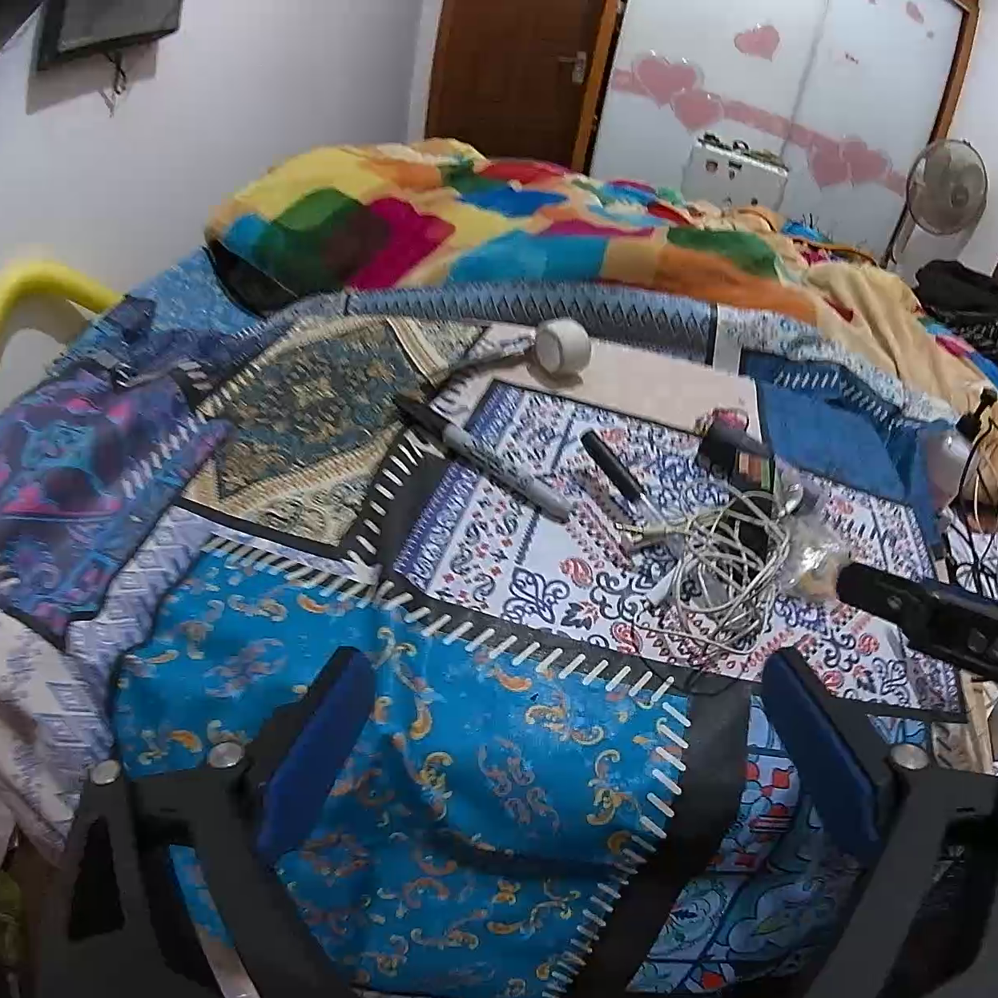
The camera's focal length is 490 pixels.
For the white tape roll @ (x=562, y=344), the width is 4.0 cm.
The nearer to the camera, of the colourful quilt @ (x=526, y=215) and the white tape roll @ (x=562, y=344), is the white tape roll.
